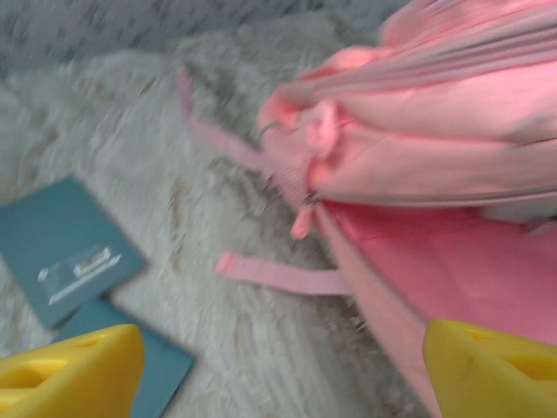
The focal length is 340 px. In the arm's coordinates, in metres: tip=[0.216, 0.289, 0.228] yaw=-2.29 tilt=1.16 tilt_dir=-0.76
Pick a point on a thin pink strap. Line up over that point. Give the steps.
Thin pink strap: at (278, 274)
Going straight down, the gripper lands: below the image
Error right in the image ≈ 0.016 m
Error up in the image ≈ 0.136 m
Image right, in the arm's axes = (cos(yaw), sin(yaw)) = (cos(-2.29), sin(-2.29)) = (-0.659, -0.752)
Image up, in the arm's axes = (-sin(yaw), cos(yaw)) = (0.752, -0.659)
Move = error right · image right + error up · image up = 0.016 · (-0.659, -0.752) + 0.136 · (0.752, -0.659) = (0.092, -0.102) m
New position = tip + move = (0.216, 0.289) + (0.092, -0.102) = (0.308, 0.187) m
Distance to move = √(0.092² + (-0.102)²) = 0.137 m
Already lined up (within 0.02 m)? 0.137 ≥ 0.02, so no
